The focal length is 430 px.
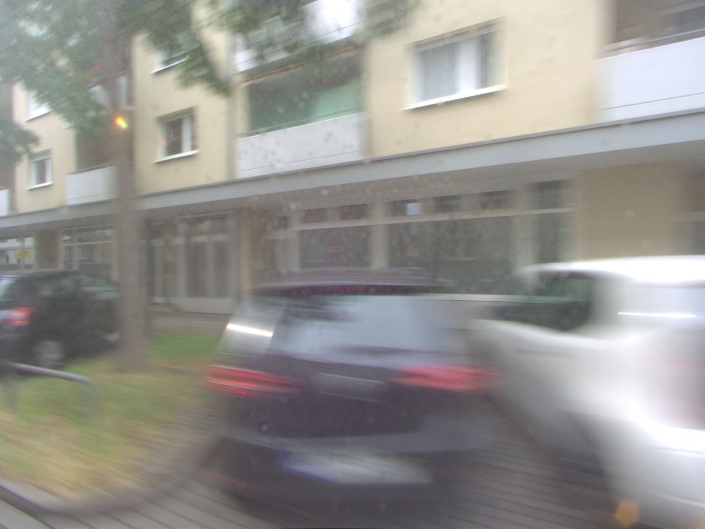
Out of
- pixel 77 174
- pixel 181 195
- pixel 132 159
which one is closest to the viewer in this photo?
pixel 132 159

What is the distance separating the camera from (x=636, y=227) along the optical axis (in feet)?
25.6

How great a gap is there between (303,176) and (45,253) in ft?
47.8

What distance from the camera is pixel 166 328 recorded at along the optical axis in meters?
9.79

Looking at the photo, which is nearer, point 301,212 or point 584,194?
point 584,194

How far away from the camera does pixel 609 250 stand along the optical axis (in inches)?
315

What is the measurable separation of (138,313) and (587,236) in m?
7.59

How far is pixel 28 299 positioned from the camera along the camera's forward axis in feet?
19.3

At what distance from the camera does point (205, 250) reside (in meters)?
13.4

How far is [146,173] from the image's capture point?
14.0m

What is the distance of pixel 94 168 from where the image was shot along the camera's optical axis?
14935 millimetres

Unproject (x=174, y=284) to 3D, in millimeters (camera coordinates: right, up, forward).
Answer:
(-6265, -673, 14886)

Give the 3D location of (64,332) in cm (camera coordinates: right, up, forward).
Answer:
(-446, -100, 643)

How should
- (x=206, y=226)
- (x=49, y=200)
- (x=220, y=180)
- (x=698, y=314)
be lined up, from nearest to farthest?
(x=698, y=314) < (x=220, y=180) < (x=206, y=226) < (x=49, y=200)

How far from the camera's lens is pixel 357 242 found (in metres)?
10.4

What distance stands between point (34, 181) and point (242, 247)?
12278mm

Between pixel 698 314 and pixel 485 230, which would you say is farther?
pixel 485 230

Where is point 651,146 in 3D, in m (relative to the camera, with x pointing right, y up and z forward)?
(4.27, 1.62, 6.47)

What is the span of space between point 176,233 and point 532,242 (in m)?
10.1

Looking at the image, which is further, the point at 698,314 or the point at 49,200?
the point at 49,200

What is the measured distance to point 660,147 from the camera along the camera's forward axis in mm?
6684

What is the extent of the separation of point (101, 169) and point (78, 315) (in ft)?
32.6

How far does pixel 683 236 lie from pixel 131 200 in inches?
332
